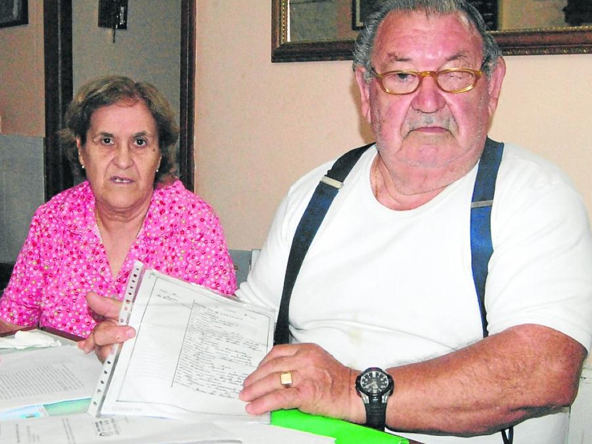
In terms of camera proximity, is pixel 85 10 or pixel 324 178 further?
pixel 85 10

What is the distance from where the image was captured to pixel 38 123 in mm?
3440

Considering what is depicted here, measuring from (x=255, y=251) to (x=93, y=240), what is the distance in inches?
18.3

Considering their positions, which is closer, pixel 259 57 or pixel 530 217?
pixel 530 217

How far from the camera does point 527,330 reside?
113 cm

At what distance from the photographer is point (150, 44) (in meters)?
3.75

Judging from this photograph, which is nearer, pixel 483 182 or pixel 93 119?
pixel 483 182

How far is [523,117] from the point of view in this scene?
1.78 metres

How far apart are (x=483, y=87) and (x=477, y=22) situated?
129 millimetres

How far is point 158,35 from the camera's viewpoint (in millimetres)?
3777

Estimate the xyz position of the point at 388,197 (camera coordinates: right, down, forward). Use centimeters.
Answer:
(20, -5, 149)

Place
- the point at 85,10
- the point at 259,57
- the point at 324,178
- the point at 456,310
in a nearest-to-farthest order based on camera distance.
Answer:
the point at 456,310 → the point at 324,178 → the point at 259,57 → the point at 85,10

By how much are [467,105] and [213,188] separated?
1.40 metres

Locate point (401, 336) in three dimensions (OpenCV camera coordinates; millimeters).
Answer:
(203, 219, 1344)

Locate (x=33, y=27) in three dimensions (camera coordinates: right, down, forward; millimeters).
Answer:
(-1262, -933, 3428)

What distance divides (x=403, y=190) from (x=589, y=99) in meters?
0.56

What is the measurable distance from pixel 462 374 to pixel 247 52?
1.63 meters

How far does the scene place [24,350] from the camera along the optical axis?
143 centimetres

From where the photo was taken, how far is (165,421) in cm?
101

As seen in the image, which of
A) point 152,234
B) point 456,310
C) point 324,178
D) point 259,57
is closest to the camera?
point 456,310

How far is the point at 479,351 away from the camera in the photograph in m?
1.13

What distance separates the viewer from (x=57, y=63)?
132 inches

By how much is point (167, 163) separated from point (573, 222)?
1.19 metres
